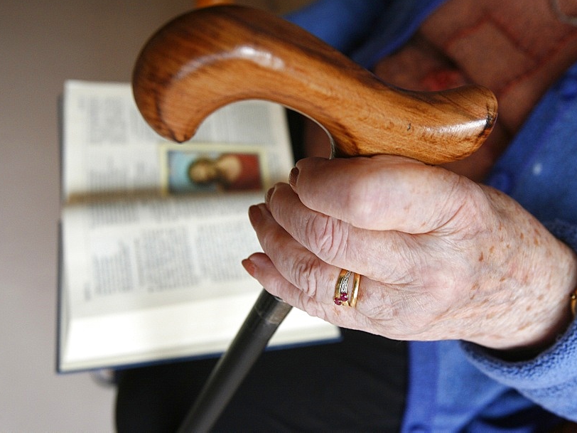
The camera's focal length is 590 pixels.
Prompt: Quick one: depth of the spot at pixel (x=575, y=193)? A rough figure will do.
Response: 46 cm

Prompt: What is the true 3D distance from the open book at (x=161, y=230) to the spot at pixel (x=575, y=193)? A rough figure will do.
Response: 35 cm

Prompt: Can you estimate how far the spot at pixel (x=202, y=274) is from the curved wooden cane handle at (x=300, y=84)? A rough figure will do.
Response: 33 cm

